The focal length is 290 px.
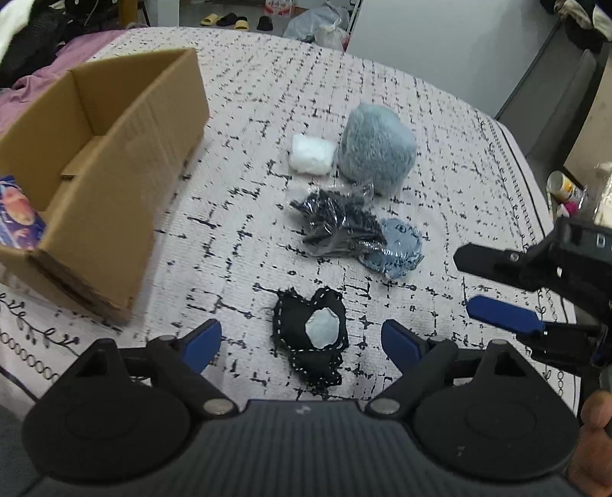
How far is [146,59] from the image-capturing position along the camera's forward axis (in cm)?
17.0

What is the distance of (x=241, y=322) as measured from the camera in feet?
0.580

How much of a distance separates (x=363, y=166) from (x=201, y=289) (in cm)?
16.8

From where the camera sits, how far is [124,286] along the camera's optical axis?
139mm

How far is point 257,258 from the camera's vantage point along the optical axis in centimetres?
20.2

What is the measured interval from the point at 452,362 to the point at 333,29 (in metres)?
1.577

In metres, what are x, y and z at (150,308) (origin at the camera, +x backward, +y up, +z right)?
(-0.169, -0.035, -0.101)

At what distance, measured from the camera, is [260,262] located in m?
0.201

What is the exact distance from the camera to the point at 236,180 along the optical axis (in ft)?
0.785

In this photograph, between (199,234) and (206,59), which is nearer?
(199,234)

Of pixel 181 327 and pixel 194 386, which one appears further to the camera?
pixel 181 327

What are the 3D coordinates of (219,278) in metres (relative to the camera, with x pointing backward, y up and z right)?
(-0.187, -0.015, -0.056)

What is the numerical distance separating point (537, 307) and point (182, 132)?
15.61 inches

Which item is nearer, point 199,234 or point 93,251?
point 93,251

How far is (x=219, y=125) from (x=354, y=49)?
1303 millimetres

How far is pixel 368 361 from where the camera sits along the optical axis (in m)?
0.190

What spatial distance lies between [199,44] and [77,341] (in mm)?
522

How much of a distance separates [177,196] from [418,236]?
0.675ft

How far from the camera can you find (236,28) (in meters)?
1.403

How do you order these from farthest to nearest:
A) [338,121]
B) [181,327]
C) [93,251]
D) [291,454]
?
[338,121]
[181,327]
[93,251]
[291,454]

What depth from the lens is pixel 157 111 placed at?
5.66 inches

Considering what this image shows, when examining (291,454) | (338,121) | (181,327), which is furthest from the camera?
(338,121)

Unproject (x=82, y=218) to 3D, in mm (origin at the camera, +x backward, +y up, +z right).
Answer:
(-95, 16, -95)
